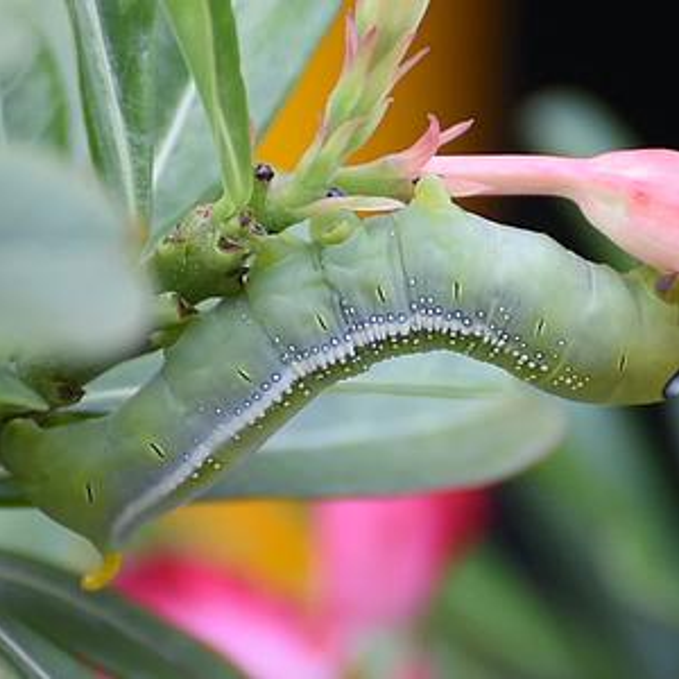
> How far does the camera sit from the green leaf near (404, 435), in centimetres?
32.3 cm
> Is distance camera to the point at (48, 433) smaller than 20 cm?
no
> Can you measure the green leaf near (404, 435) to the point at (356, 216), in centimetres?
6.7 cm
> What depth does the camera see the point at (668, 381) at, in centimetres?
27.2 cm
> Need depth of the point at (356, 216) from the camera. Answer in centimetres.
25.9 cm
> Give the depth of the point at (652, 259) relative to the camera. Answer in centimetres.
26.7 cm
